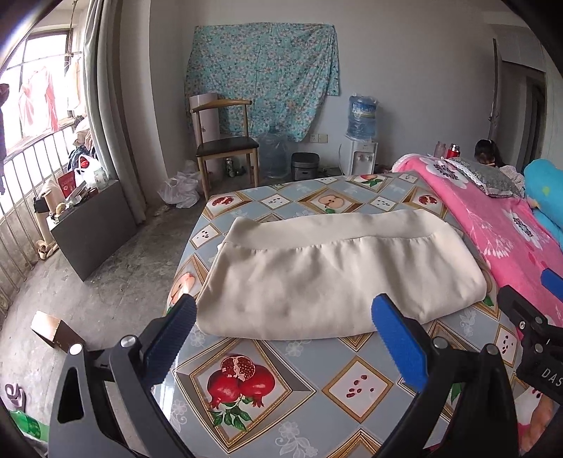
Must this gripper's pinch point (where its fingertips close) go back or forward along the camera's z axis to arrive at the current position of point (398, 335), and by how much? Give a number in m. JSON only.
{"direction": "back", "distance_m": 0.051}

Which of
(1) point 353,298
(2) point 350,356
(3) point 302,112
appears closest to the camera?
(2) point 350,356

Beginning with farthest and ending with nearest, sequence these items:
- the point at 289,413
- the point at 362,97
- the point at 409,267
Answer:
the point at 362,97
the point at 409,267
the point at 289,413

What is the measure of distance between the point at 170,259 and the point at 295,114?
5.088ft

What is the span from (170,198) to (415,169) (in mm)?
1544

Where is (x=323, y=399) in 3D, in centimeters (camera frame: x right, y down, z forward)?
(4.8, 18.9, 19.7)

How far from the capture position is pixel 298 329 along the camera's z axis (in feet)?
0.845

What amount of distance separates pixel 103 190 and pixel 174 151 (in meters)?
0.713

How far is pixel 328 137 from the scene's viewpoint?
6.063ft

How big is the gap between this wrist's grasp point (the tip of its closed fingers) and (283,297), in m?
0.167

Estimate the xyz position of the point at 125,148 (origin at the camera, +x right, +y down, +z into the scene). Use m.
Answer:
(-1.111, -0.627, 1.146)

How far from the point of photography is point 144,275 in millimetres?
966

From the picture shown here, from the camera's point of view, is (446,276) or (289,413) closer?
(289,413)

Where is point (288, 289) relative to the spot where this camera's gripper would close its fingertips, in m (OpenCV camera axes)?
(0.010, 0.039, 0.168)

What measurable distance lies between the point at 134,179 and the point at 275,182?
3.763ft

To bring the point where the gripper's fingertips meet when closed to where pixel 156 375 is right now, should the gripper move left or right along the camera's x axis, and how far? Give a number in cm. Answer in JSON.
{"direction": "left", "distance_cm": 5.0}

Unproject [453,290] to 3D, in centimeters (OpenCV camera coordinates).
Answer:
(28.2, 8.7, 26.5)

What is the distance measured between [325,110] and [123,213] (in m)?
1.820

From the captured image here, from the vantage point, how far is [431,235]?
1.254 ft

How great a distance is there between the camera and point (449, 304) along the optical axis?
0.248m

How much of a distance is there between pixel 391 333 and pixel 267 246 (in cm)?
30.8

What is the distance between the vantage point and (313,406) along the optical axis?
0.191 meters

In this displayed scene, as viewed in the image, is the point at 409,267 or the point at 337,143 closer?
the point at 409,267

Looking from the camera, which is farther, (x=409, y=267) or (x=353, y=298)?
(x=409, y=267)

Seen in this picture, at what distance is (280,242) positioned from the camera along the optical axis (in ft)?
1.263

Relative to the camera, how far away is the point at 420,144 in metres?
1.814

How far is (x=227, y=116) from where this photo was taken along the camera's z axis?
1.669 meters
